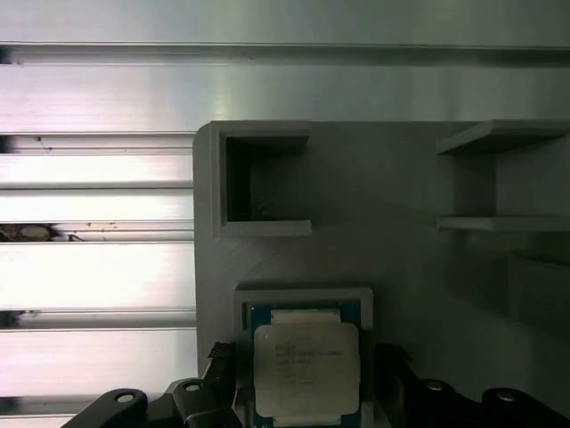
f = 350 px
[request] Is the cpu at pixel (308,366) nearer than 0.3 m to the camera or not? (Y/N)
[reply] Y
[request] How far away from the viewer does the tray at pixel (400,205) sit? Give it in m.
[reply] 0.156 m
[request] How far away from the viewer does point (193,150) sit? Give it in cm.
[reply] 15.5 cm
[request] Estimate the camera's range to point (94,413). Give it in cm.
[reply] 8.5 cm
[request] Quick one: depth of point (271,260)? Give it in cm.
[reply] 15.5 cm
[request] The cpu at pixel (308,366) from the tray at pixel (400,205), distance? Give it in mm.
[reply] 79 mm
